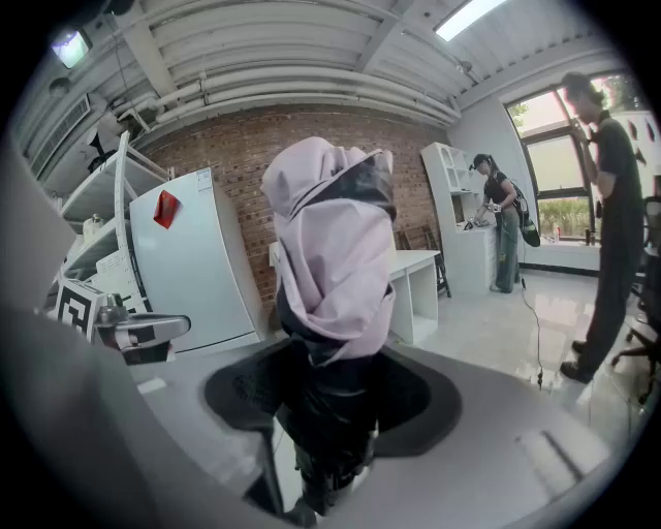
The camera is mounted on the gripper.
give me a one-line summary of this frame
A fisheye view of a bright room with a brick wall, a fridge, white shelves and desk, a pale fabric-wrapped object up close, and two people standing on the right.
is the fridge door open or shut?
The fridge door is shut.
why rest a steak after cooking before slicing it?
Resting lets the juices settle back into the meat so less runs out when you cut it.
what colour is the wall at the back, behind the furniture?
Reddish brown
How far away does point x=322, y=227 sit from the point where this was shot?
2.7 in
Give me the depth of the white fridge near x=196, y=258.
22.7 in
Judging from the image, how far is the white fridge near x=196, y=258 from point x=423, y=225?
86.7 in
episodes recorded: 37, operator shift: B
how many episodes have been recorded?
37 episodes
